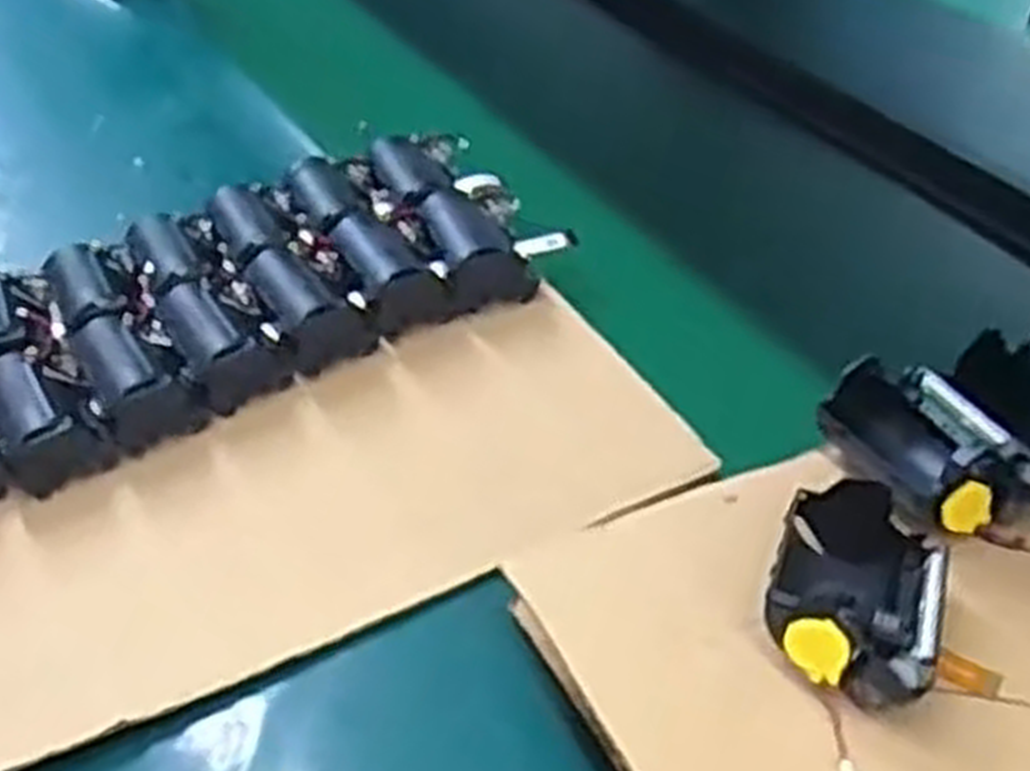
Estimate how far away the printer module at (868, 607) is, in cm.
41.5
